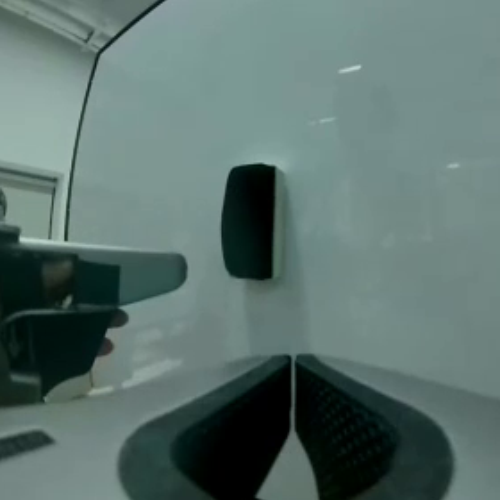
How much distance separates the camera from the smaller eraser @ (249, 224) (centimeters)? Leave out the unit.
24.8
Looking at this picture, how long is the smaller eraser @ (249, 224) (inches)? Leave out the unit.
4.2
